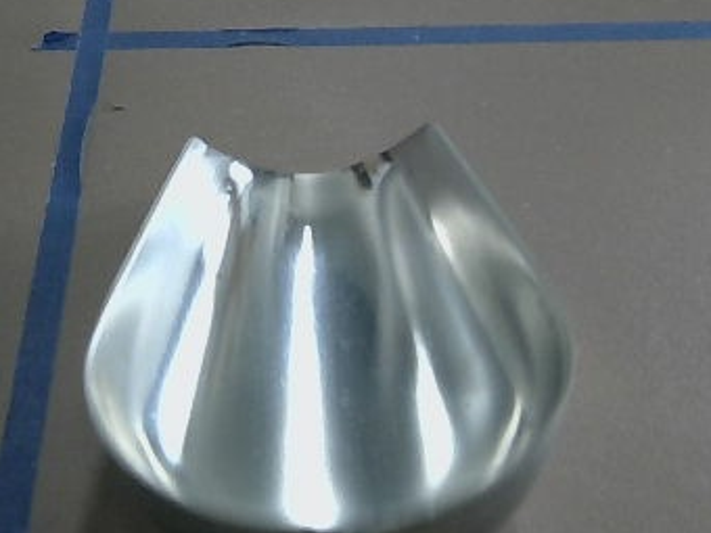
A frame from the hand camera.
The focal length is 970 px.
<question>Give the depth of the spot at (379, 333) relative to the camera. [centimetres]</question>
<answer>22.9 centimetres</answer>
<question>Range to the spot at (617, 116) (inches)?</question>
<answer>12.6 inches</answer>
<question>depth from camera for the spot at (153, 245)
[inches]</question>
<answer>9.3 inches</answer>
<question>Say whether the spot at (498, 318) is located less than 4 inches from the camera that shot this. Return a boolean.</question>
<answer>false</answer>
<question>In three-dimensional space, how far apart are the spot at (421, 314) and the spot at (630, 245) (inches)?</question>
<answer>3.2 inches</answer>
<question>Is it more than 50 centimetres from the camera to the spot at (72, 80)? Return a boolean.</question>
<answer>false</answer>
